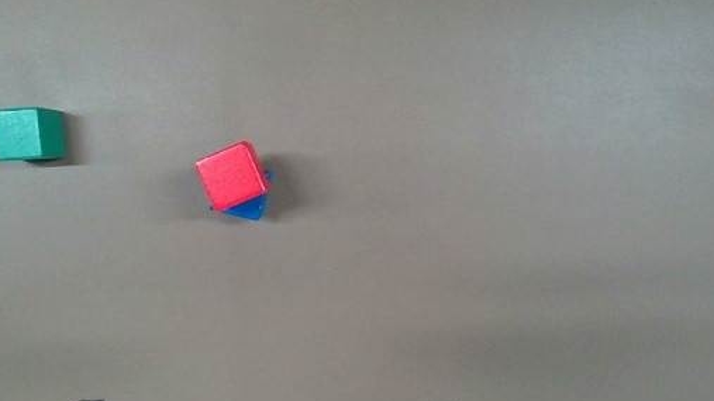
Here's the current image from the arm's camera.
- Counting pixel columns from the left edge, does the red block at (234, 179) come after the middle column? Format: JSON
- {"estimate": "no"}
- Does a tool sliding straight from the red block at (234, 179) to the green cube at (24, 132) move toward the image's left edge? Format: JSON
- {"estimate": "yes"}
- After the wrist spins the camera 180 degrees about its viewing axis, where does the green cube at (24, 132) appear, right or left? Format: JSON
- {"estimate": "right"}
